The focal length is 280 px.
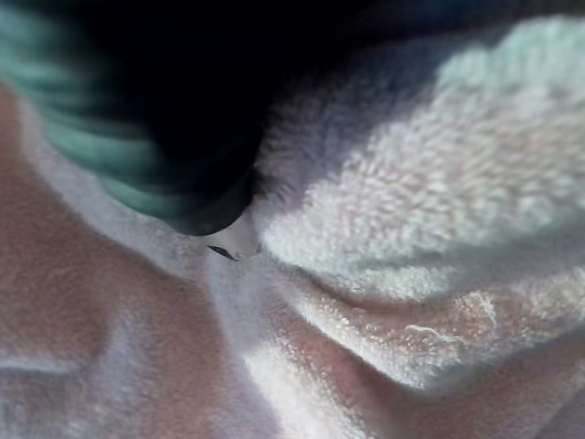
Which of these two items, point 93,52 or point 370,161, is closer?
point 93,52

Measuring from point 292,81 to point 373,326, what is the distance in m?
0.07

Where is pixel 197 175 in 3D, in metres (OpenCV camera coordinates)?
(-0.020, -0.012, 0.062)

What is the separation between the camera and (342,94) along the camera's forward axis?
63mm

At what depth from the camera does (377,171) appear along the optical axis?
67mm

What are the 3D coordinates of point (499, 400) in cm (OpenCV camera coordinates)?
(7.5, 6.0, 9.4)

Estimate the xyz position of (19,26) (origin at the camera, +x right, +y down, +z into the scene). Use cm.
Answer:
(-3.8, -2.9, 3.8)

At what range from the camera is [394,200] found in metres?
0.07

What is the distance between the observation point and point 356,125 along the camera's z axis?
6.5cm

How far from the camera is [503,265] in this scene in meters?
0.07

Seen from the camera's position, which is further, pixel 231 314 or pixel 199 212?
pixel 231 314

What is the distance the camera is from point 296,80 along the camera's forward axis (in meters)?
0.06

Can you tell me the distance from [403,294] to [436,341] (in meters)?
0.02

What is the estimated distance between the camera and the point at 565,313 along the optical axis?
0.254ft

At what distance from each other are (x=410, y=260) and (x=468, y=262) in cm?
1.5

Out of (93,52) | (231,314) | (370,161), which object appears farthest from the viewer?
(231,314)

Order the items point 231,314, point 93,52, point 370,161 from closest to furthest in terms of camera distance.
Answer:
1. point 93,52
2. point 370,161
3. point 231,314

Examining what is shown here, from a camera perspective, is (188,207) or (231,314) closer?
(188,207)

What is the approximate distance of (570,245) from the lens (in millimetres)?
67

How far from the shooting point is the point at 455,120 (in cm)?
5.7

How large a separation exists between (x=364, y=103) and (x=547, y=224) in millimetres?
48

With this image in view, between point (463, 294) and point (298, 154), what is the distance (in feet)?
0.21

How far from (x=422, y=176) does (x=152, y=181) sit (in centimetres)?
6.1
